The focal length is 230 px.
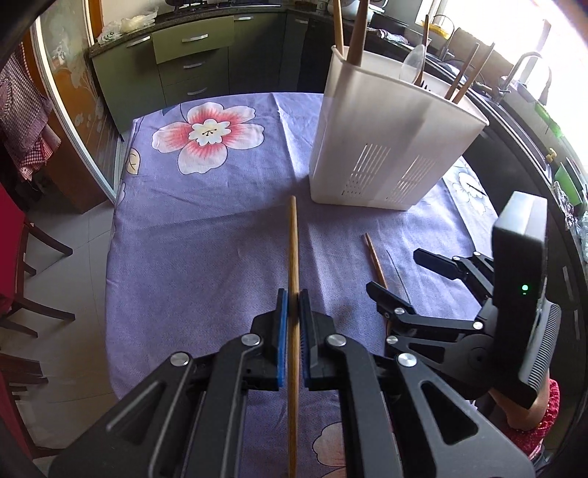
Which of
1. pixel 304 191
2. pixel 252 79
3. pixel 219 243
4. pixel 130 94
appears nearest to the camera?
pixel 219 243

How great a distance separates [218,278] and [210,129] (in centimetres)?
22.0

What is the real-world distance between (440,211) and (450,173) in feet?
0.385

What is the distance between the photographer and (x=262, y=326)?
0.090m

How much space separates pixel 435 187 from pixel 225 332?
33.8 centimetres

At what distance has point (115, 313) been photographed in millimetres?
164

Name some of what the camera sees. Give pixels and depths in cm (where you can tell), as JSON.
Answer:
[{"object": "purple flowered tablecloth", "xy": [206, 234], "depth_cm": 21.4}, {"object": "long wooden stick", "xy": [292, 239]}, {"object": "white slotted utensil holder", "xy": [390, 143], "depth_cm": 15.9}, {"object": "chopstick", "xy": [374, 260], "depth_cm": 22.3}]

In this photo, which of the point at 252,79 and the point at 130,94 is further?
the point at 252,79

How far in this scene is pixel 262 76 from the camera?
1342 millimetres

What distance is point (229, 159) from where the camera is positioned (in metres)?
0.262

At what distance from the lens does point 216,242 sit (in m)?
0.212

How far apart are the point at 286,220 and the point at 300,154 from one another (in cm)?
10.2

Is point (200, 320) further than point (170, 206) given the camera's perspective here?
No

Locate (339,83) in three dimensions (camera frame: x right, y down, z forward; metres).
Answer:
(0.032, -0.105, 0.121)

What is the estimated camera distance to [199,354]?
164 mm

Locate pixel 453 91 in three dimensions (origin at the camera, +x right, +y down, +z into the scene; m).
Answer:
(0.158, -0.146, 0.141)

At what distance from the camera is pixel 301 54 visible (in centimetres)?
105.8

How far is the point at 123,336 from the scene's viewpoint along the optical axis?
0.156 m
